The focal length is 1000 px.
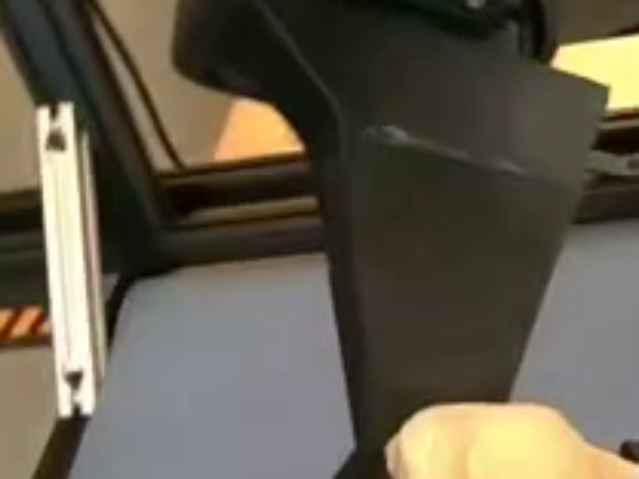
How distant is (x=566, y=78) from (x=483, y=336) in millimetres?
42

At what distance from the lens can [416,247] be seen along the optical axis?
13.1cm

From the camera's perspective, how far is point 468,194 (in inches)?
5.36

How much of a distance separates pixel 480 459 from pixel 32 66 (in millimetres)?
444

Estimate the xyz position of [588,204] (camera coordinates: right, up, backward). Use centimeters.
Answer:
(13.4, 1.7, -49.2)

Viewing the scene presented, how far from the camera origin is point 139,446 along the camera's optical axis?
0.455 meters

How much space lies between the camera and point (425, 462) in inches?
3.63

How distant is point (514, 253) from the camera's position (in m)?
0.137

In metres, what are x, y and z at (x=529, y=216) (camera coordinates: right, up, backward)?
(0.029, 0.003, -0.139)

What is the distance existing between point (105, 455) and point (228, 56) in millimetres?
344

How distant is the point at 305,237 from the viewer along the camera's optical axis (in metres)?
0.535

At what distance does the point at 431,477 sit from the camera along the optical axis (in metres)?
0.090

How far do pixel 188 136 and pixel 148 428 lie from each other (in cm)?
19.2

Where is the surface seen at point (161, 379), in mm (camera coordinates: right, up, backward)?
(-76, -68, -487)

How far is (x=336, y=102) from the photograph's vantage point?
132mm

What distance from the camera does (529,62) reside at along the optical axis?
0.145 metres
